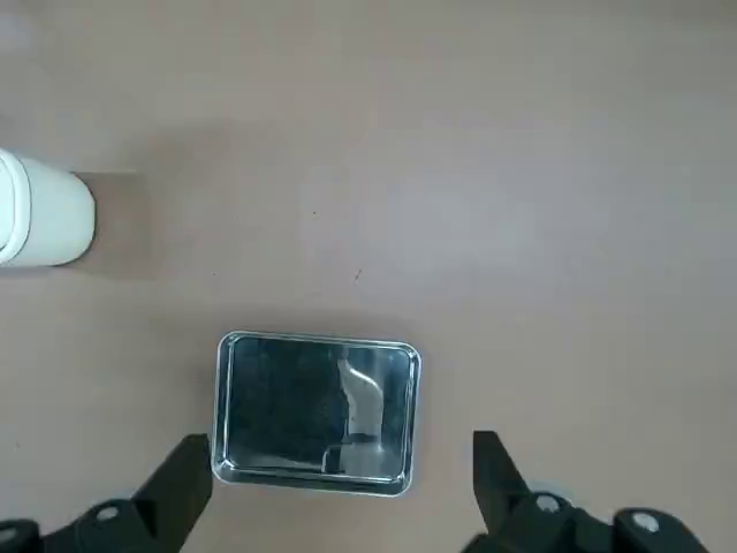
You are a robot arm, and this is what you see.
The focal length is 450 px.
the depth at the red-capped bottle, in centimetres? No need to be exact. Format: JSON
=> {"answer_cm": null}
